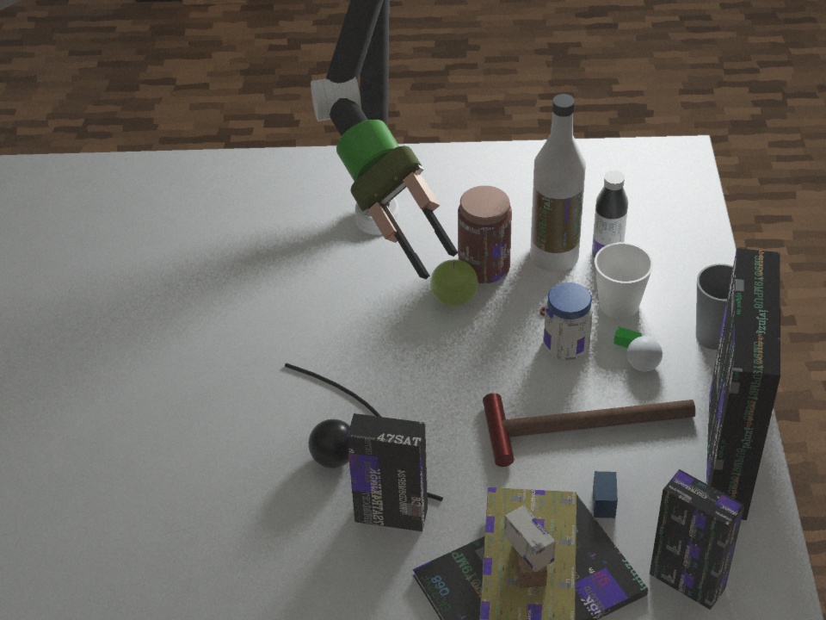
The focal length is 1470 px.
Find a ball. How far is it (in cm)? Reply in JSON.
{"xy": [644, 353], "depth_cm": 207.1}
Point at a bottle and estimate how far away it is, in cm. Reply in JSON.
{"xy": [610, 212], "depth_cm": 218.5}
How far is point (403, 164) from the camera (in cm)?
183.2
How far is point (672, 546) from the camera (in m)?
1.80
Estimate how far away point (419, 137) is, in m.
3.60
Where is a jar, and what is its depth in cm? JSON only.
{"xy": [485, 232], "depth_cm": 215.2}
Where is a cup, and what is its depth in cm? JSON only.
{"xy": [622, 278], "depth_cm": 220.1}
